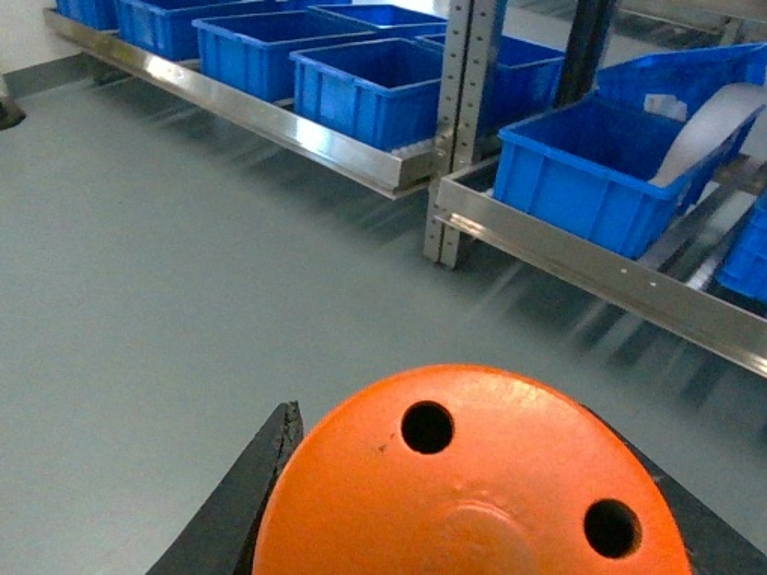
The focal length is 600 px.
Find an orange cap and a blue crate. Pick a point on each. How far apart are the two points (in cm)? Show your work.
Orange cap: pixel (461, 509), depth ~ 6.5 cm
Blue crate: pixel (371, 91), depth ~ 144.7 cm
Difference across the image ~ 53.2 cm
Depth difference = 144.7 - 6.5 = 138.2 cm
Distance = sqrt(difference across the image**2 + depth difference**2) = sqrt(53.2**2 + 138.2**2) = 148.1 cm
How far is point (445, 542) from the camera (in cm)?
6.4
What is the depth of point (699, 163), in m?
1.226
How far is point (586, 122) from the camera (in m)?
1.564
